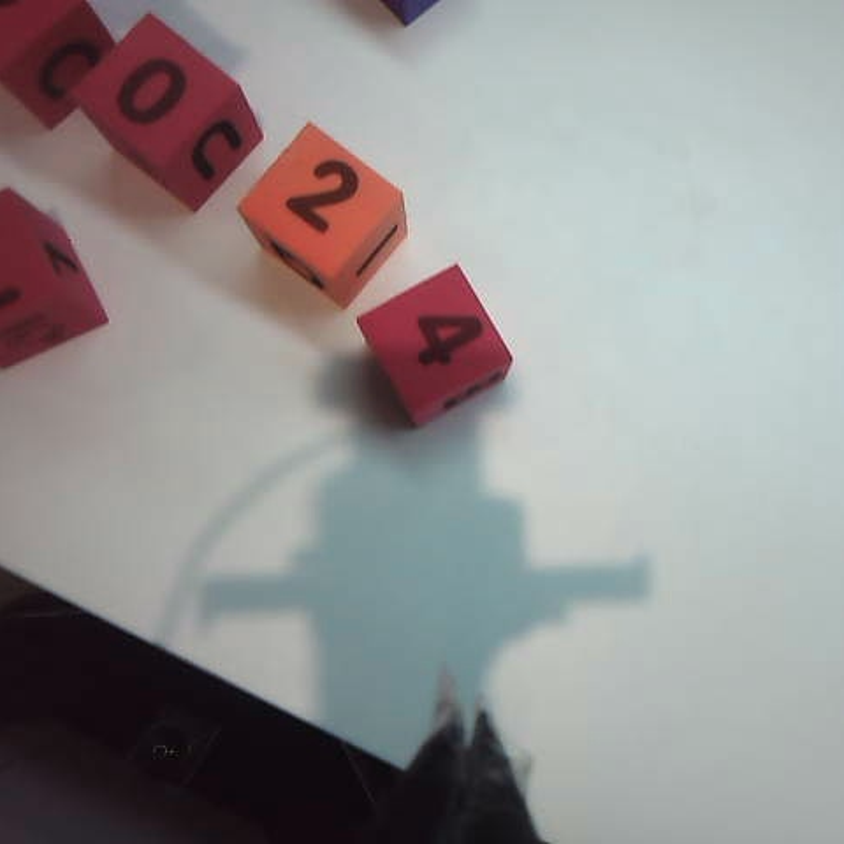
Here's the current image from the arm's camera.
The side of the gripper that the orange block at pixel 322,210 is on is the left.
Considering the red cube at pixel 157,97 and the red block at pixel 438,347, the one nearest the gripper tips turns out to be the red block.
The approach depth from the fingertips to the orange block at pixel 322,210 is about 0.279 metres.
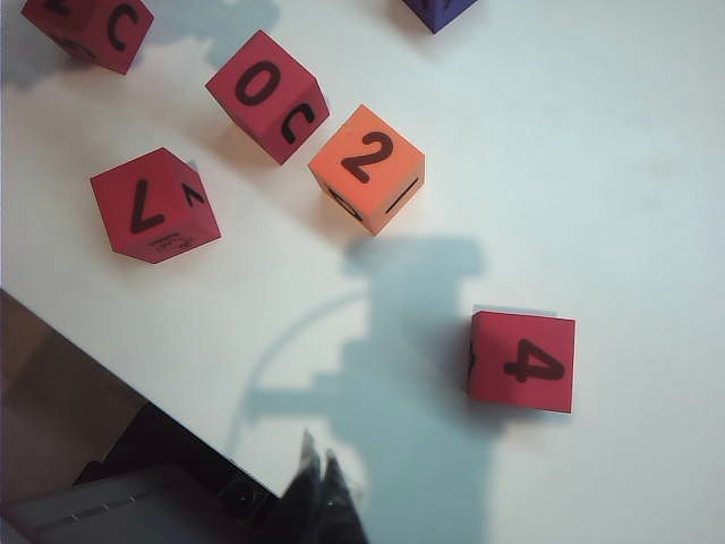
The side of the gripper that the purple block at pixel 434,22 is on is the right.
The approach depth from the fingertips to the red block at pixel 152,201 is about 0.224 metres.
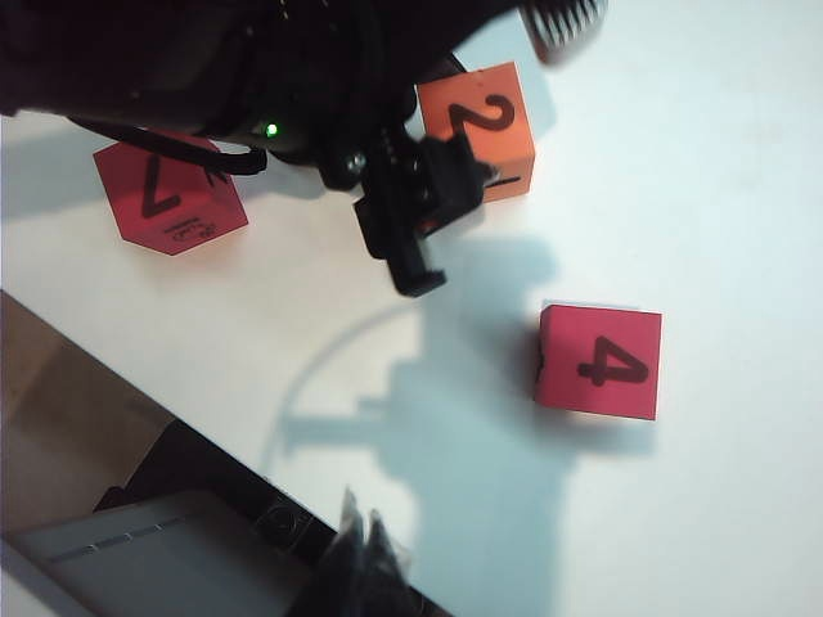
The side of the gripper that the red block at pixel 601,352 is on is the right.
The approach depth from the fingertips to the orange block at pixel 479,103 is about 0.233 metres.
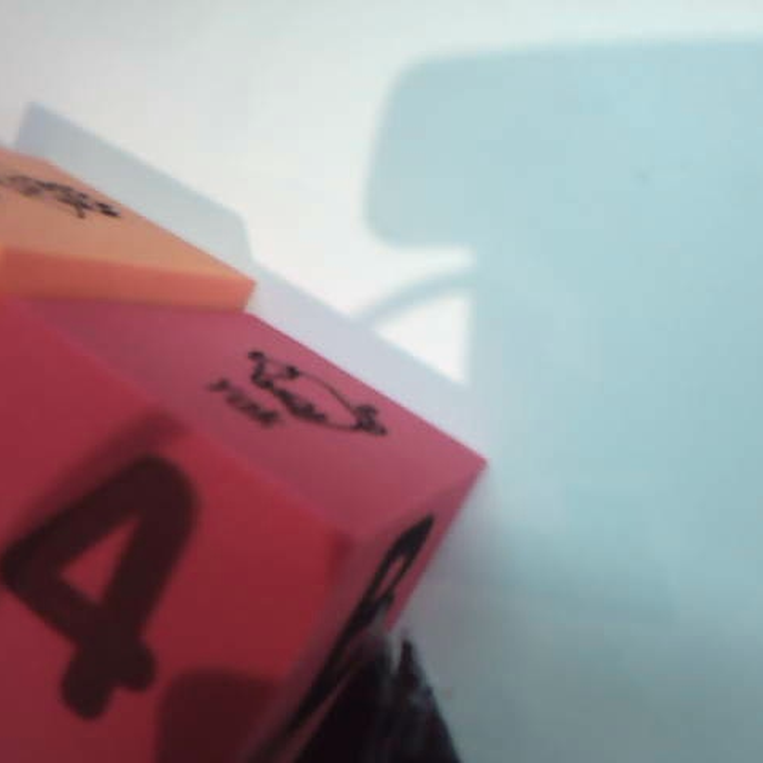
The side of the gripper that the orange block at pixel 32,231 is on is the left.
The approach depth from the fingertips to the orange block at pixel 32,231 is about 0.020 metres.
